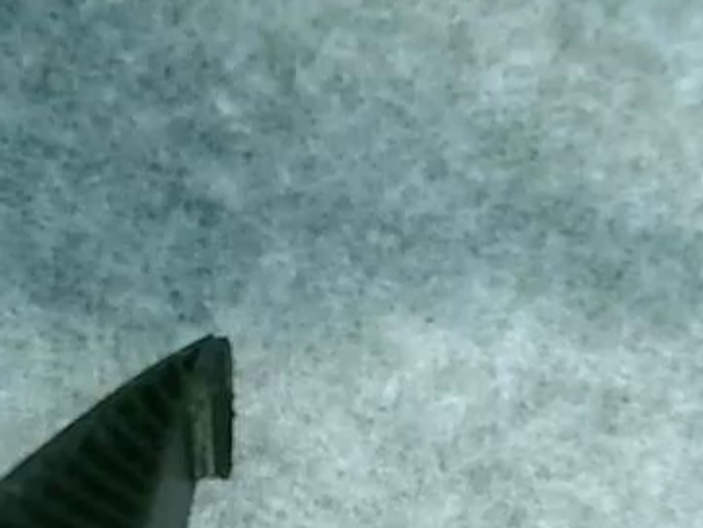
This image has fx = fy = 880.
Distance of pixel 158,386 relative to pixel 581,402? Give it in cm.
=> 6.4
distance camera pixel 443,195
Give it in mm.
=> 121
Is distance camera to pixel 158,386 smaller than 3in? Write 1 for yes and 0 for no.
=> 0
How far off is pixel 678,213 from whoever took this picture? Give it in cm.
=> 12.6
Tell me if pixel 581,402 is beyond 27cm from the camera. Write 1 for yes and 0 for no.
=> 0
